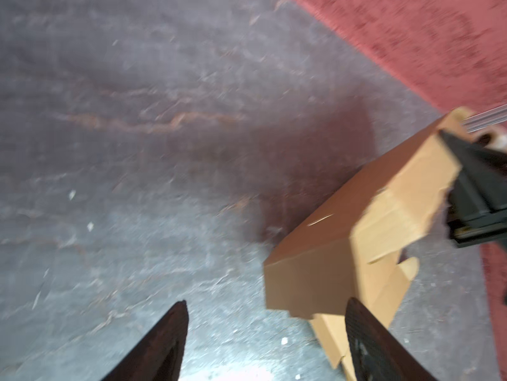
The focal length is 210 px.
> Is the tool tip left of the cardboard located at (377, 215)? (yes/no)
Yes.
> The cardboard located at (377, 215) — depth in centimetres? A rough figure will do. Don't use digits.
Fourteen centimetres.
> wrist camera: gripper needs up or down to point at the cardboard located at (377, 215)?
Up.
